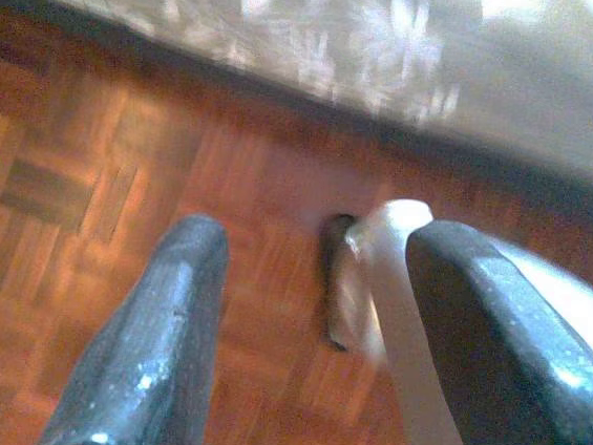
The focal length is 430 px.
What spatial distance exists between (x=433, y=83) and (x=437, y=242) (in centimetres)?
29.1

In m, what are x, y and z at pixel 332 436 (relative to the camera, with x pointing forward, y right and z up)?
(0.699, 0.057, -0.351)

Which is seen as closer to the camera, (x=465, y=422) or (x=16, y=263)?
(x=465, y=422)

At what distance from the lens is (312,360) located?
689 millimetres

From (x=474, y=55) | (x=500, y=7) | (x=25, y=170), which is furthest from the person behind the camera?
(x=25, y=170)

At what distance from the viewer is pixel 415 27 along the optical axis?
291 mm

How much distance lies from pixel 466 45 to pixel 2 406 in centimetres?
80.9

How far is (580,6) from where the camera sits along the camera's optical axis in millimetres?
244

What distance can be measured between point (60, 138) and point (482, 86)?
1.980 ft

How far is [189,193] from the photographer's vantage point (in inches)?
25.75

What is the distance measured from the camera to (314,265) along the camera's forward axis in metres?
0.67

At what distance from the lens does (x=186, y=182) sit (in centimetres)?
65.3

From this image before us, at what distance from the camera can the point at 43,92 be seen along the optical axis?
25.12 inches

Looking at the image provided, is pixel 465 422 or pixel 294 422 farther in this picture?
pixel 294 422

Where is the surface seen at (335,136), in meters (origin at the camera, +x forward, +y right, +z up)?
(0.655, 0.058, 0.133)

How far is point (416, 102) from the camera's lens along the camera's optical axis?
38.3 centimetres

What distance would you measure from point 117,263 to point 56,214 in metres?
0.12

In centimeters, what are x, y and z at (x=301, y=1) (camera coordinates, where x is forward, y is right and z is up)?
(30.4, 0.3, 16.1)

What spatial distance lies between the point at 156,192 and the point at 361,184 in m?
0.32

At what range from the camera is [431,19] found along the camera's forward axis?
0.28 metres

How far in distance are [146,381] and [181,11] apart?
38.8cm

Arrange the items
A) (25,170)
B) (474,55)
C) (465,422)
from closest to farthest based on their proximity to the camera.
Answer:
(465,422), (474,55), (25,170)

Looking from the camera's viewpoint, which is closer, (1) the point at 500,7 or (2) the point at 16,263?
(1) the point at 500,7
